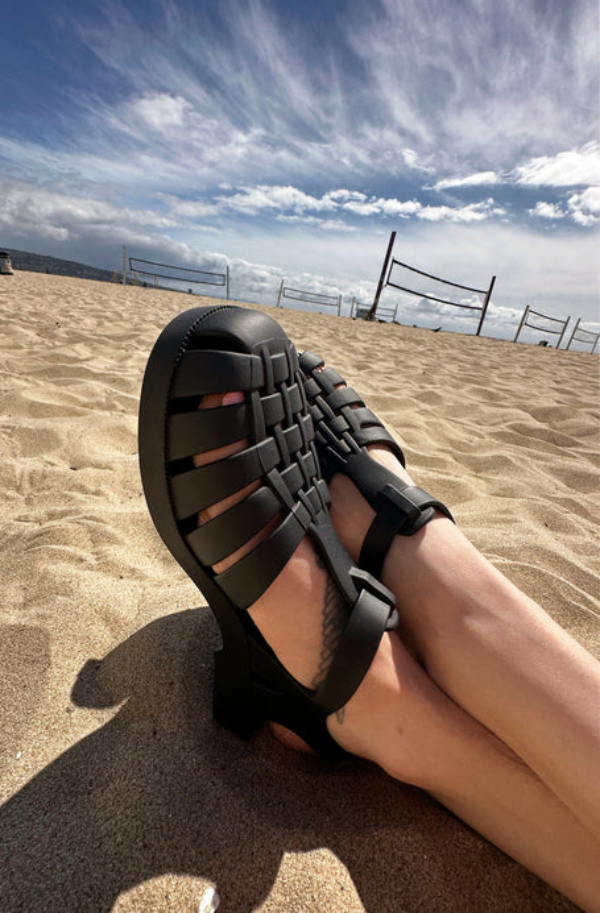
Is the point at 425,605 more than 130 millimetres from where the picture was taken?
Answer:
Yes.
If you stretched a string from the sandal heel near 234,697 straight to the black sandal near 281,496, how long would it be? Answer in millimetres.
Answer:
109
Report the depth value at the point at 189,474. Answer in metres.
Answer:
0.265
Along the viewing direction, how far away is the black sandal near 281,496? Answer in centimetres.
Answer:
27.8
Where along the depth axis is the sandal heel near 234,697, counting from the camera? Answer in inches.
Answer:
11.2
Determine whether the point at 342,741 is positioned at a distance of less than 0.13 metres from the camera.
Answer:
No.
